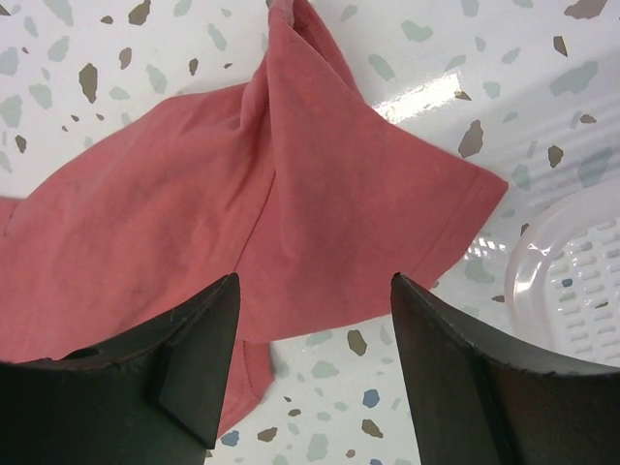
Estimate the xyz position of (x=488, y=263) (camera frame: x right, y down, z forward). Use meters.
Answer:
(0.110, 0.016, 0.245)

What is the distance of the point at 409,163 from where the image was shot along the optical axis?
0.776 ft

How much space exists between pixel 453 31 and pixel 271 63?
10.7 cm

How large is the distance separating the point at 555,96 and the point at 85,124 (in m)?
0.305

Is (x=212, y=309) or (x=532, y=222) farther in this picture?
(x=532, y=222)

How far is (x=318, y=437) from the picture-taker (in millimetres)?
293

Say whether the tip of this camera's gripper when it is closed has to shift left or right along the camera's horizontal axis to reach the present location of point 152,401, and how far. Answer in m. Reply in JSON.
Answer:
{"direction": "left", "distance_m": 0.030}

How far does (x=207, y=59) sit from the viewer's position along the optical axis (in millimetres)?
243

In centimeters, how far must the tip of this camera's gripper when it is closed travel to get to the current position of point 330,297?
11.0

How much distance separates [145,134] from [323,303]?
154mm

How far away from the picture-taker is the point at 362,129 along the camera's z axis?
9.19 inches

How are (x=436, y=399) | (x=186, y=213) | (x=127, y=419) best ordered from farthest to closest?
(x=186, y=213) → (x=436, y=399) → (x=127, y=419)

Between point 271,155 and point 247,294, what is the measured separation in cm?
9.4

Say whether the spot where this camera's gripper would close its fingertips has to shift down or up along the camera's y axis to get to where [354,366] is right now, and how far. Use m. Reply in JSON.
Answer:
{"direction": "down", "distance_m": 0.075}

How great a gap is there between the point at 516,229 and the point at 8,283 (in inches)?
15.06

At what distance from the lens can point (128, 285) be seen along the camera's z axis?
25.7 centimetres

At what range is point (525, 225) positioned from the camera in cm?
23.7

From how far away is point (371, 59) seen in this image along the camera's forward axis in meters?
0.229

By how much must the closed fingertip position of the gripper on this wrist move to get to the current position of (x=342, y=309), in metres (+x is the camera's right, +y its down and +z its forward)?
(0.018, 0.030, 0.109)

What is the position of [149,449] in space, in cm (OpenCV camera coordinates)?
(-3.3, 4.1, 7.3)

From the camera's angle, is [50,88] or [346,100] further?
[50,88]

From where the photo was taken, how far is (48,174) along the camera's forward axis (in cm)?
27.8

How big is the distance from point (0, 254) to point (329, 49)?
11.44 inches

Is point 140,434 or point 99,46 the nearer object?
point 140,434

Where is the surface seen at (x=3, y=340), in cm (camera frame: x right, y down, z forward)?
(-26.4, 8.6, 31.6)

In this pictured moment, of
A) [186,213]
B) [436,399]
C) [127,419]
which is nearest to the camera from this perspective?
[127,419]

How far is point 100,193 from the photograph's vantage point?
23.4cm
